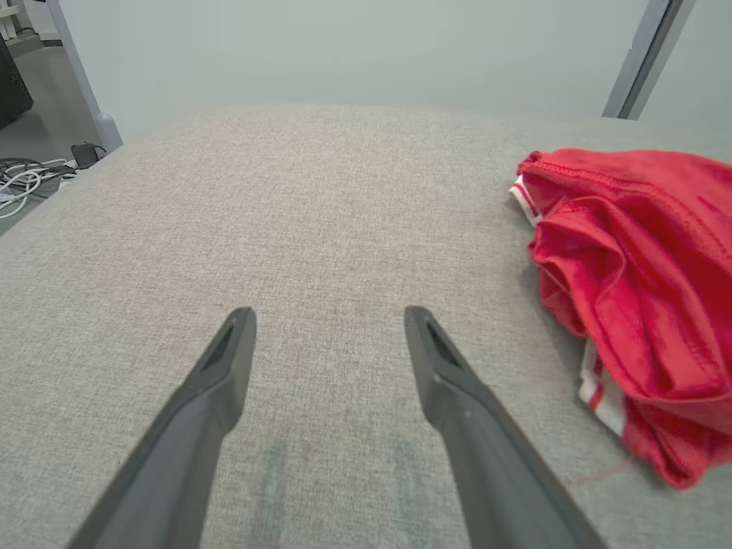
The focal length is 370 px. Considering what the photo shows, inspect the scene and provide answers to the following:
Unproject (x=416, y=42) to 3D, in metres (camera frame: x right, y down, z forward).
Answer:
(0.082, -0.377, 0.625)

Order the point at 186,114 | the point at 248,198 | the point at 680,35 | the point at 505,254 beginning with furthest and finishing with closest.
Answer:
the point at 680,35, the point at 186,114, the point at 248,198, the point at 505,254

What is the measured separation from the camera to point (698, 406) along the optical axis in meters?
0.118

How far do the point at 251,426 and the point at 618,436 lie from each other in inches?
5.60

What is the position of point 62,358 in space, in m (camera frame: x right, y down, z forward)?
(-0.145, 0.040, 0.164)

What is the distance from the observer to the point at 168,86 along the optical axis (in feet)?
2.326

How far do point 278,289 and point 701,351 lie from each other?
0.560 feet

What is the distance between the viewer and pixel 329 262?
0.681ft

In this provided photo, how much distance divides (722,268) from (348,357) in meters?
0.138

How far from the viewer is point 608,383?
0.147m

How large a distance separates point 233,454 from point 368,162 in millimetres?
229

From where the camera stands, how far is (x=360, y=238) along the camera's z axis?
22.3 cm

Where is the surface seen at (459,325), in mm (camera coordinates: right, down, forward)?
(43, 24, 178)

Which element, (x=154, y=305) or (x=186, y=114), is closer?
(x=154, y=305)

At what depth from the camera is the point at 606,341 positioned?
140 mm

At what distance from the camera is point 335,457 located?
0.137 meters

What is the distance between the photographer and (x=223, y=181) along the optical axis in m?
0.277

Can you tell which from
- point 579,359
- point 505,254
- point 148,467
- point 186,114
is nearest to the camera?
point 148,467

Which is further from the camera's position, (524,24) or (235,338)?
(524,24)

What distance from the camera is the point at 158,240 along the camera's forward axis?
0.738ft

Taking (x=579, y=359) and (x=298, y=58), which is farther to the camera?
(x=298, y=58)

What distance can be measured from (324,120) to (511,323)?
0.292 m

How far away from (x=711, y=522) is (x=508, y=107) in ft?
2.213
